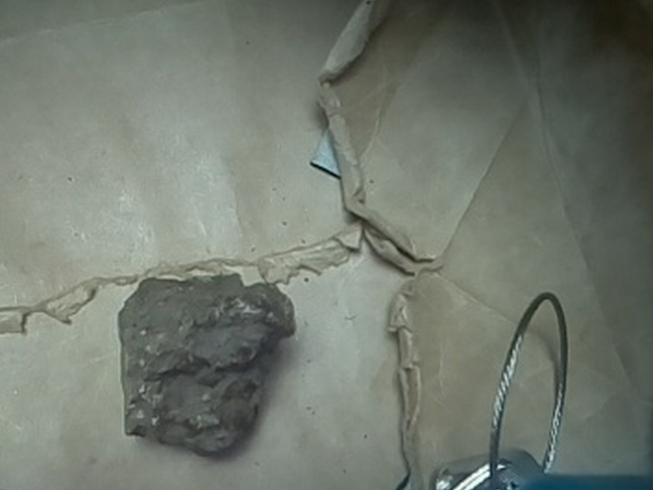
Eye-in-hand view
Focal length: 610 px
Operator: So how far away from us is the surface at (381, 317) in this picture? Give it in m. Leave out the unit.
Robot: 0.141
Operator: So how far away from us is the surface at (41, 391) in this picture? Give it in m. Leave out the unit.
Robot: 0.118
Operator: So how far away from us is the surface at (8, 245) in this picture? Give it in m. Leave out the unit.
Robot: 0.124
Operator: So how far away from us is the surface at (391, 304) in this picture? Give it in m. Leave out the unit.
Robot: 0.142
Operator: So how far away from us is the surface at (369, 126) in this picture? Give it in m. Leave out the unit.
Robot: 0.150
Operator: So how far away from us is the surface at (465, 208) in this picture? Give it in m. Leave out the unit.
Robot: 0.151
